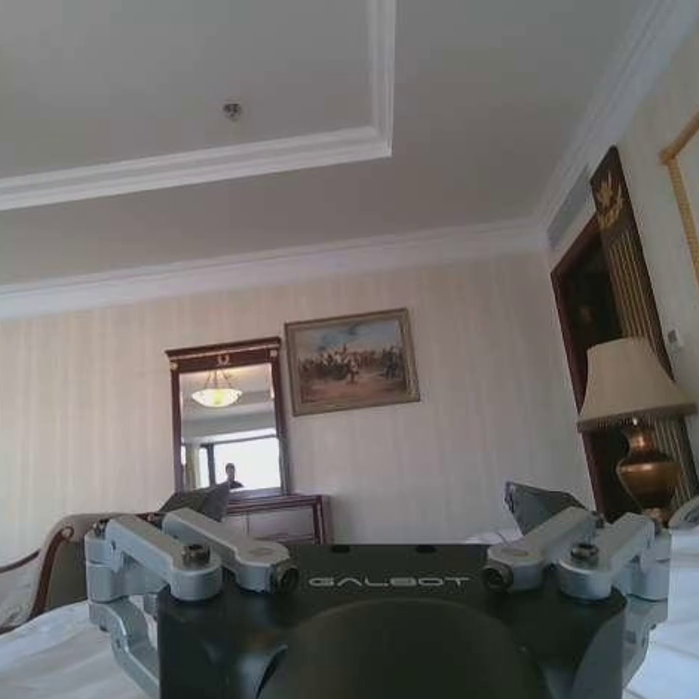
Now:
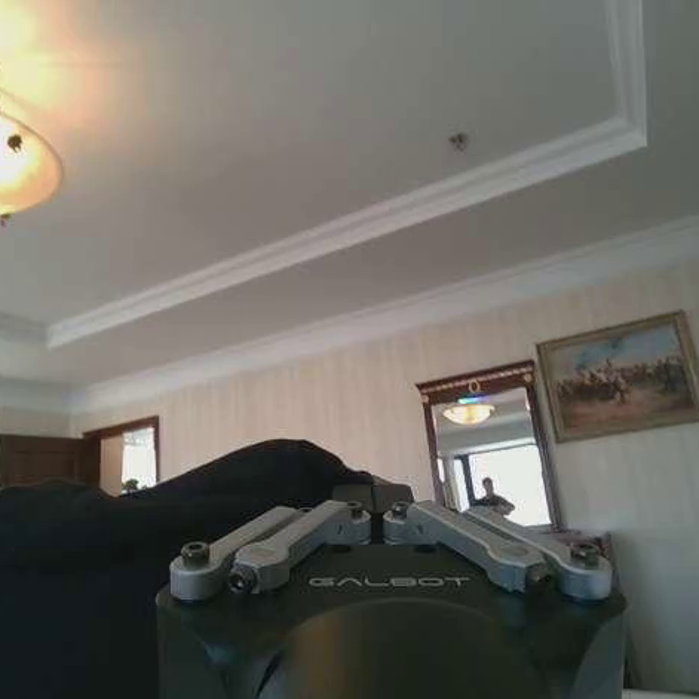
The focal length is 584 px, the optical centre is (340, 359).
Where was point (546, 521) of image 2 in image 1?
[278, 486]
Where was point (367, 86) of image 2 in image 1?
[147, 27]
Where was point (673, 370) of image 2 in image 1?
[394, 357]
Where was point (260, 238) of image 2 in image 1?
[7, 167]
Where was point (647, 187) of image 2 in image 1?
[389, 196]
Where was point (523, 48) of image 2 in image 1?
[297, 36]
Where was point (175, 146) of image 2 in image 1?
out of view
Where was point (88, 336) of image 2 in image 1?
out of view
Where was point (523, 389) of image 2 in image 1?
[268, 365]
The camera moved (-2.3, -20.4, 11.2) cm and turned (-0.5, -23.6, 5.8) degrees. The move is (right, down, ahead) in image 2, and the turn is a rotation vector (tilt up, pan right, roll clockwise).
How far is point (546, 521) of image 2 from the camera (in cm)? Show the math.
Same point in image 1: (278, 486)
Lens distortion: small
Corrected for the turn = (278, 486) rotated by (0.5, 23.6, -5.8) degrees = (538, 480)
Shift in y = 480 − 521 = -41 px
Pixels from centre = 480 − 359 = 121 px
Depth = (focal length × move down − pixels from centre × move ahead) / shift = (584 × (-20.4) − 121 × 11.2) / (-41) = (-11913.6 − 1355.2) / (-41) = -13268.8 / (-41) = 323.6 cm
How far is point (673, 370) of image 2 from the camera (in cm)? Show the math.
Same point in image 1: (394, 357)
Lens distortion: small
Corrected for the turn = (394, 357) rotated by (0.5, 23.6, -5.8) degrees = (661, 332)
Shift in y = 332 − 370 = -38 px
Pixels from centre = 332 − 359 = -27 px
Depth = (focal length × move down − pixels from centre × move ahead) / shift = (584 × (-20.4) − (-27) × 11.2) / (-38) = (-11913.6 − (-302.4)) / (-38) = -11611.2 / (-38) = 305.6 cm
